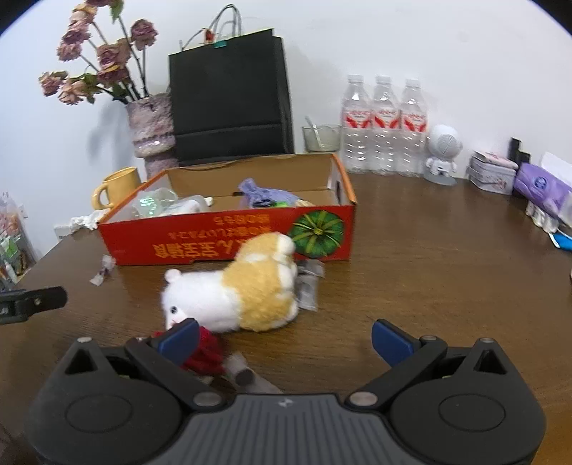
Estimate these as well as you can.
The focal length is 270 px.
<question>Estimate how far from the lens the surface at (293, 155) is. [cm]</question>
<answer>44.5 cm.</answer>
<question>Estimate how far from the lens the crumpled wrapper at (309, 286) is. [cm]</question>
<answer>25.9 cm.</answer>
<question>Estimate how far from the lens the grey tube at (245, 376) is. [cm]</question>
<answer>18.2 cm.</answer>
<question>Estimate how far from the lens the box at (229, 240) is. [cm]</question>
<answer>28.9 cm.</answer>
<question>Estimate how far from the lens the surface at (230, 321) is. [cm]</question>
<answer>20.2 cm.</answer>
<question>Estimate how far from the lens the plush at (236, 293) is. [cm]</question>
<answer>19.6 cm.</answer>
